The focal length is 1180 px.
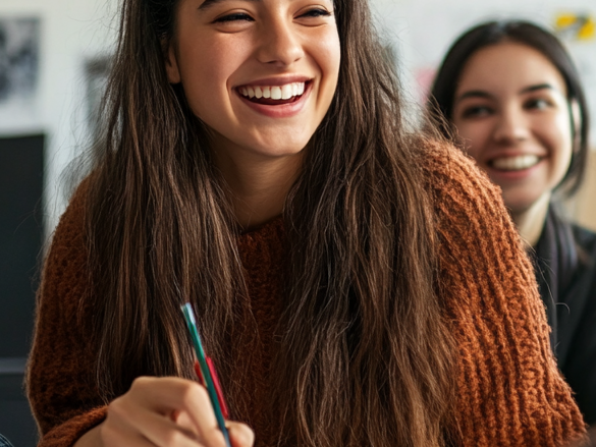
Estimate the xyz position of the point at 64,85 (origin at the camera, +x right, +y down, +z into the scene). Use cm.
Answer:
(-53, -32, 268)

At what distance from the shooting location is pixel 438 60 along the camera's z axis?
2.62 metres

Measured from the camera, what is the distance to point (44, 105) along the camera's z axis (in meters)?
2.69

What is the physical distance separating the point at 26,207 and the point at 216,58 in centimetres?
147

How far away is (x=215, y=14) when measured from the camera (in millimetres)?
1308

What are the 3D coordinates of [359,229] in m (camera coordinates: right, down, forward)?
(0.06, 0.01, 1.24)

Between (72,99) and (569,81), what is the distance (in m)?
1.19

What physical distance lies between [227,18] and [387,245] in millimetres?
314

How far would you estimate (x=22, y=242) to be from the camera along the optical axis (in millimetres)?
2628

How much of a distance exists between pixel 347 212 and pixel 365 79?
189 millimetres

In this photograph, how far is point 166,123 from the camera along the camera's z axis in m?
1.35

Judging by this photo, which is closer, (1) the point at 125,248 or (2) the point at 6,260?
(1) the point at 125,248

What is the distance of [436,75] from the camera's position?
6.78 ft

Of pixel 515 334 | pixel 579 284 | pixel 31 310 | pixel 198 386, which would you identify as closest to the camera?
pixel 198 386

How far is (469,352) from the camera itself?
1.18 metres

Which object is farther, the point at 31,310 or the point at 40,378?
the point at 31,310

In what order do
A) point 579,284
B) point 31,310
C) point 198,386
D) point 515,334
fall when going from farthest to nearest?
point 31,310, point 579,284, point 515,334, point 198,386

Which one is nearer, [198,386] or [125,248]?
[198,386]

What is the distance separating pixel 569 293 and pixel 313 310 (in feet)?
2.59

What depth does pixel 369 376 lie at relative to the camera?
118 cm

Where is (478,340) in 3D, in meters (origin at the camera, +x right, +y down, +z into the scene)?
(0.18, 0.12, 1.19)

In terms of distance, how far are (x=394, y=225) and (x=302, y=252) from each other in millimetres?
103

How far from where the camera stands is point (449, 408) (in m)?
1.17
